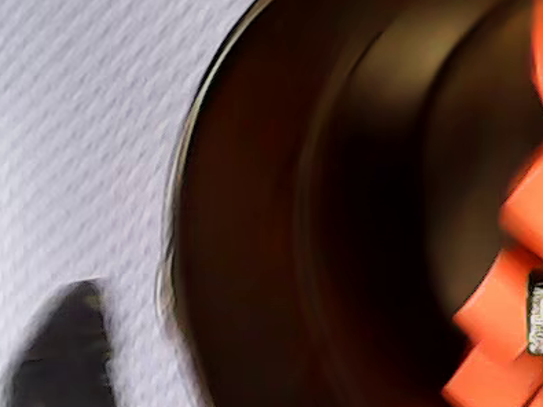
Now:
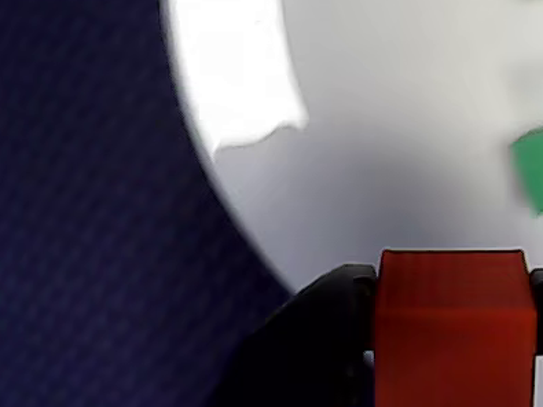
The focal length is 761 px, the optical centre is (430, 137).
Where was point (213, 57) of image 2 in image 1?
out of view
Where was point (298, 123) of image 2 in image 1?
out of view
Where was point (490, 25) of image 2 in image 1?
out of view
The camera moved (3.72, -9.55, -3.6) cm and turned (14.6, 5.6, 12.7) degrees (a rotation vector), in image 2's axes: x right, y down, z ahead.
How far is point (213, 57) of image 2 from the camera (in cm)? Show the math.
Same point in image 1: out of view, so can't triangulate
Depth ≈ 24.4 cm
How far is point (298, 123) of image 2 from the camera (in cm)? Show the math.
Same point in image 1: out of view, so can't triangulate
Depth ≈ 25.2 cm
